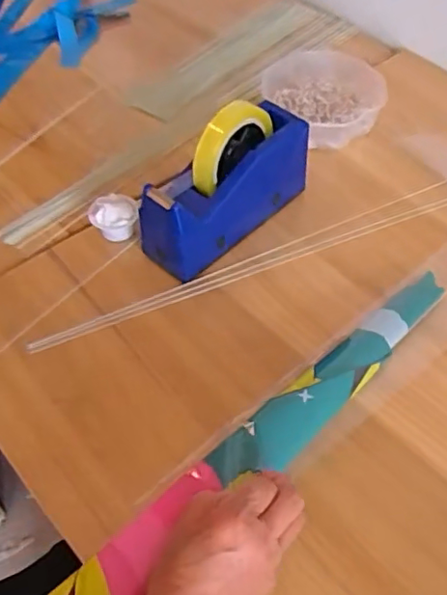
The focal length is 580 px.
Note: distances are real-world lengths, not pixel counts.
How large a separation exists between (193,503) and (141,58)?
0.731 metres

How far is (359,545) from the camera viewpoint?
0.443 metres

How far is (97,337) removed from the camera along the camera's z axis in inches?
22.93

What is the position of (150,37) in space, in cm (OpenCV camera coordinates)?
(-11.5, -41.2, 96.4)

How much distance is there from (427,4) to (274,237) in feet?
2.114

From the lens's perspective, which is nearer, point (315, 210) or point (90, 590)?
point (90, 590)

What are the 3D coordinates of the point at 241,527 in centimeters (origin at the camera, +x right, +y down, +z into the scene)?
(1.1, 14.2, 34.8)

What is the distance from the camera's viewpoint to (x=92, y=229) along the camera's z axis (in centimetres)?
67.1

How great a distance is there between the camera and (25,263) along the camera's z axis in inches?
25.46

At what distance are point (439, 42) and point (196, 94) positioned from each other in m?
0.486

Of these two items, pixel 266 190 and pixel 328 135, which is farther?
pixel 328 135

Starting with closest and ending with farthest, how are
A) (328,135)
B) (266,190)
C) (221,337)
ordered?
(221,337) < (266,190) < (328,135)

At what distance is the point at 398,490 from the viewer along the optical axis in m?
0.471

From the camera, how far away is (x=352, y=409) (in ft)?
1.648

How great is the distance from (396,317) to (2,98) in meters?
0.631

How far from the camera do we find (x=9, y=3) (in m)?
1.024

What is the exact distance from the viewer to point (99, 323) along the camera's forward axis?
23.33 inches

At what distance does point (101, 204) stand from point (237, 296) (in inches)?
7.09

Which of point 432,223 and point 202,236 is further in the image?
point 432,223

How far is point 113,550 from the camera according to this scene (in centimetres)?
39.8

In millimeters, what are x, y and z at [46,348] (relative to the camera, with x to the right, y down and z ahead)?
(-173, 51, 576)

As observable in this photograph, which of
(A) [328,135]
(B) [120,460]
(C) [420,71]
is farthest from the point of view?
(C) [420,71]

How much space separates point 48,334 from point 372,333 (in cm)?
31.7
